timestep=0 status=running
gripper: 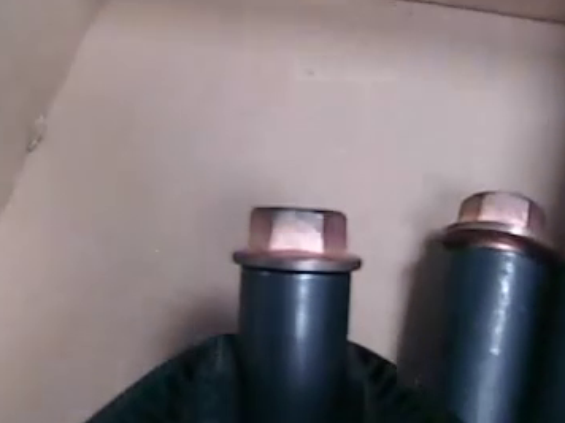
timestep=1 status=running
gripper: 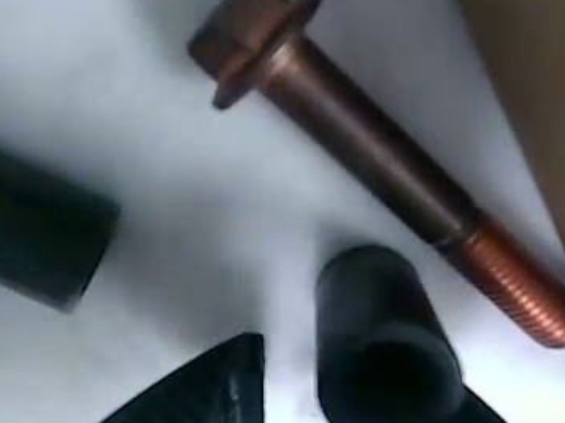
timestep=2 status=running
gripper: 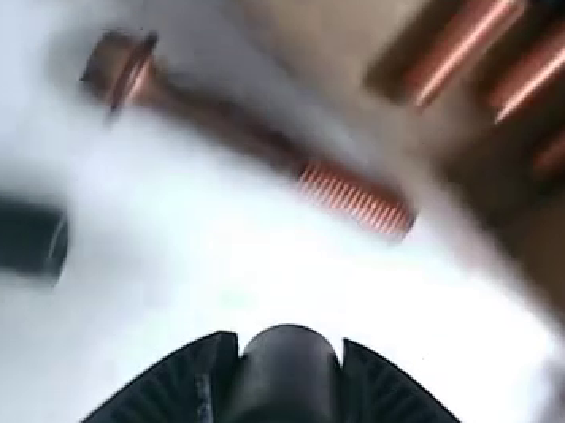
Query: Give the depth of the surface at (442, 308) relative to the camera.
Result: around 17.4cm
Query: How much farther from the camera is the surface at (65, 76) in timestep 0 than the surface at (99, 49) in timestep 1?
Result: 10.1cm
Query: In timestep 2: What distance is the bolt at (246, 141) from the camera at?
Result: around 15.7cm
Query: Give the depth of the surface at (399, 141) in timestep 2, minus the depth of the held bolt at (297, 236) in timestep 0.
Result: 4.3cm
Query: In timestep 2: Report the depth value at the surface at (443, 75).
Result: around 15.8cm
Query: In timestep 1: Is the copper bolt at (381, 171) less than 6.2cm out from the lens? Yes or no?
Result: no
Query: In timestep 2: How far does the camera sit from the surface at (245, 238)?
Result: around 16.8cm
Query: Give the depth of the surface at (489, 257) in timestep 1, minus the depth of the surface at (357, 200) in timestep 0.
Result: -6.7cm
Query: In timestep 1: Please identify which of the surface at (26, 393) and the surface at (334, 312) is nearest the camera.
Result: the surface at (334, 312)
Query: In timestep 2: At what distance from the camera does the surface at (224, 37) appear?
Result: around 15.8cm
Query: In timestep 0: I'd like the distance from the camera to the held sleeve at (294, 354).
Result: around 12.2cm
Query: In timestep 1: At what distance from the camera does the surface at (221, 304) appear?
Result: around 13.0cm
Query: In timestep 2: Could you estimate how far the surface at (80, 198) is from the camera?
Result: around 16.3cm
